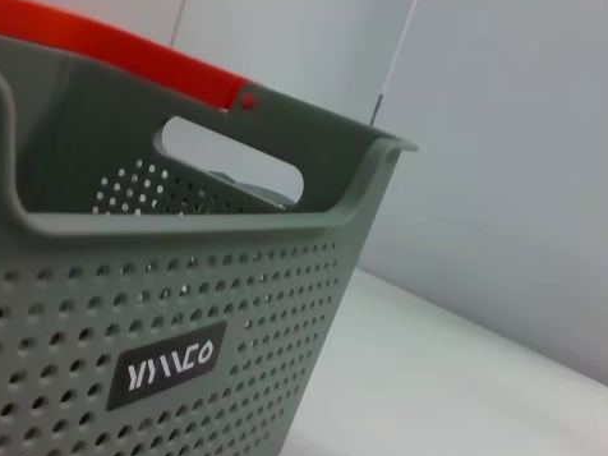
What's the camera depth reading for the point at (557, 307)? Tell me briefly.
Answer:
Roughly 855 mm from the viewpoint.
How far from the camera would you say the point at (456, 54) is? Tell me briefly.
Answer:
Estimated at 885 mm.
How far does the point at (447, 50) lie from the point of view of this shot? Answer in a sentence.
Answer:
The camera is 889 mm from the point at (447, 50).
